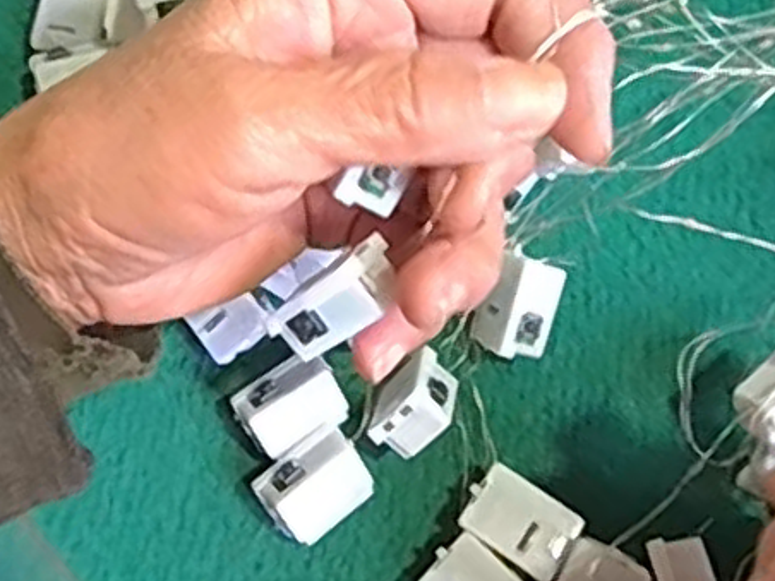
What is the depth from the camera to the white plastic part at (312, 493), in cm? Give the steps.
Edges: (271, 521), (360, 456)
Actual span across the line of sight: about 2.8 cm
Apparent span = sqrt((360 - 271)^2 + (521 - 456)^2) = 110 px
Focal length: about 1020 px
Distance from the camera = focal length * actual span / apparent span = 1020 * 2.8 / 110 = 26.0 cm
